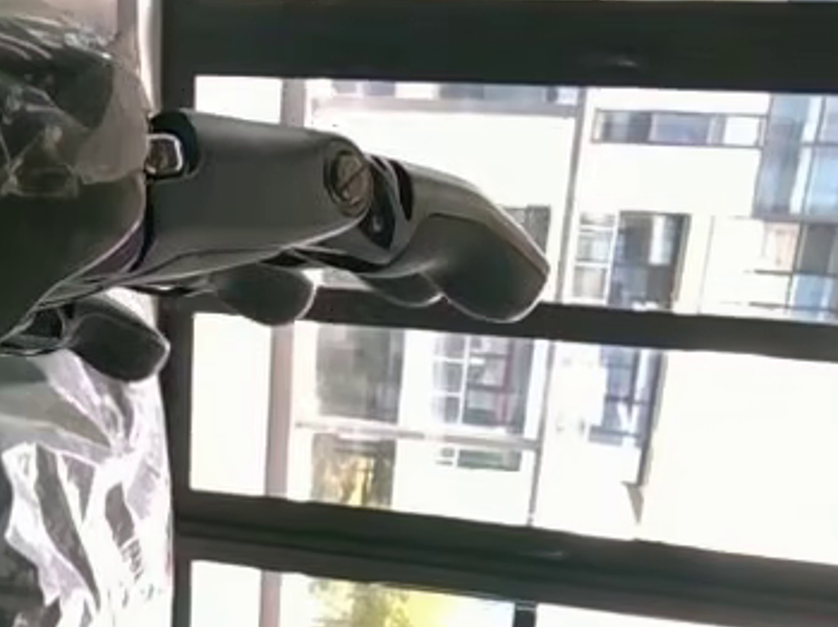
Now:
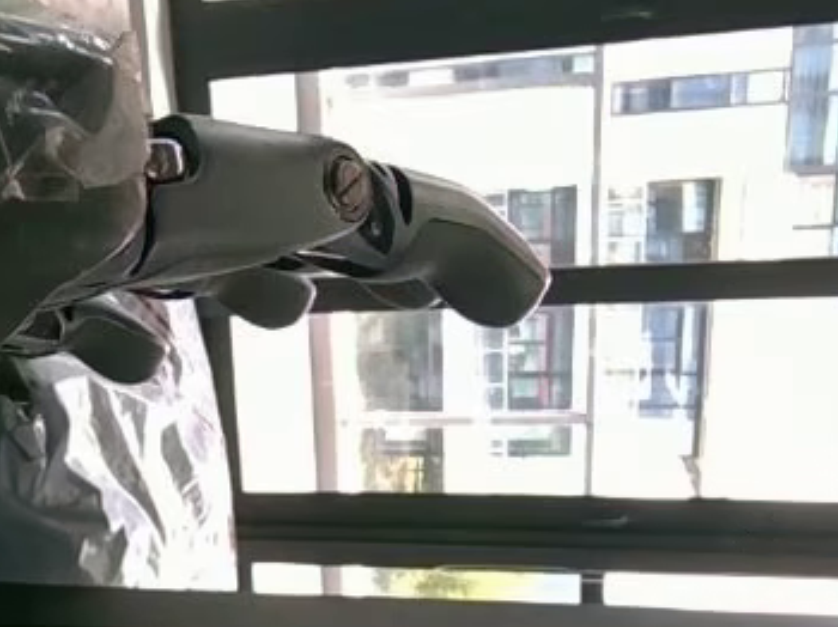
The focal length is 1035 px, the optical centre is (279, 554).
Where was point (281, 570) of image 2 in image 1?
[221, 571]
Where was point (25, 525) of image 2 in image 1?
out of view
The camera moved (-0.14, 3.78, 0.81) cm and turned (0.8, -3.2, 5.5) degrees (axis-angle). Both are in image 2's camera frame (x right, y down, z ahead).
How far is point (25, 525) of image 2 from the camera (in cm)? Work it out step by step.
Match in image 1: out of view, so can't triangulate
Depth ≈ 34.2 cm
